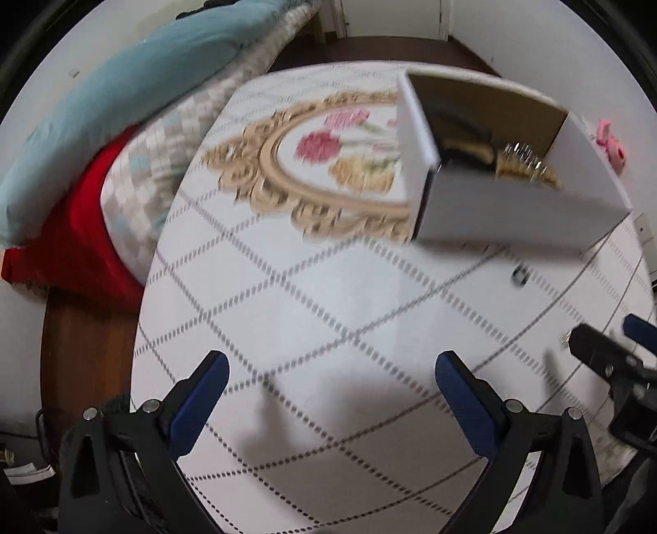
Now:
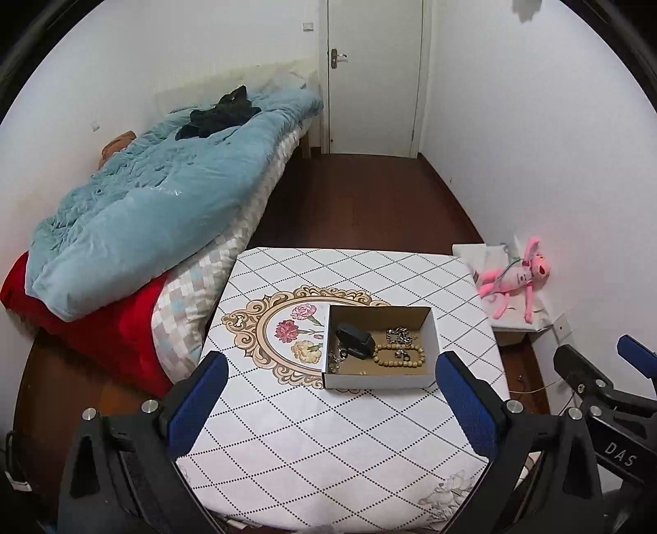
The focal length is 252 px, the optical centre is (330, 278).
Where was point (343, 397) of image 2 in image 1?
[455, 262]
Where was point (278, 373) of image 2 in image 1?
[305, 218]
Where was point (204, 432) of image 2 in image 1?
[160, 370]
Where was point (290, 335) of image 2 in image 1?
[326, 151]
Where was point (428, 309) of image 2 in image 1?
[563, 114]
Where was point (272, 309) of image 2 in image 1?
[288, 125]
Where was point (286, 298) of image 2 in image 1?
[312, 108]
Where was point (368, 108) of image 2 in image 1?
out of view
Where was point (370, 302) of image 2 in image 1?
hidden
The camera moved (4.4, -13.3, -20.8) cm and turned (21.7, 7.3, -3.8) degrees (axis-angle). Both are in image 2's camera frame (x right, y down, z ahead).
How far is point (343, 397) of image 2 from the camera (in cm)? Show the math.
Match in image 1: (455, 262)
Lens distortion: too large to triangulate
Depth ≈ 36.4 cm
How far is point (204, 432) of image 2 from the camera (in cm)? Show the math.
Match in image 1: (160, 370)
Lens distortion: too large to triangulate
Depth ≈ 31.0 cm
